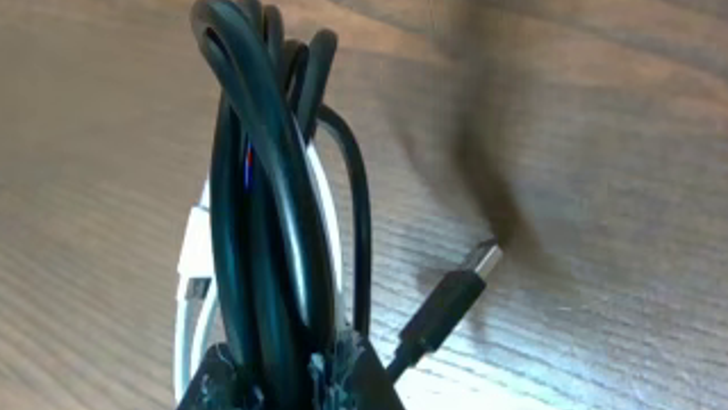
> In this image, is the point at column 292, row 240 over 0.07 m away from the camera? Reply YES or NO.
YES.
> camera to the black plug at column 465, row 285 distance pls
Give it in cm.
23.9 cm.
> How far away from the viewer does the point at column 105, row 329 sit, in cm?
31.2 cm.
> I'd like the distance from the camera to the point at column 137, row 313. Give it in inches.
12.0 in.
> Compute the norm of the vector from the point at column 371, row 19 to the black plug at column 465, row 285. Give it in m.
0.097 m.
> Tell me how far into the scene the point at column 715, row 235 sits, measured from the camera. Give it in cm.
21.6 cm.
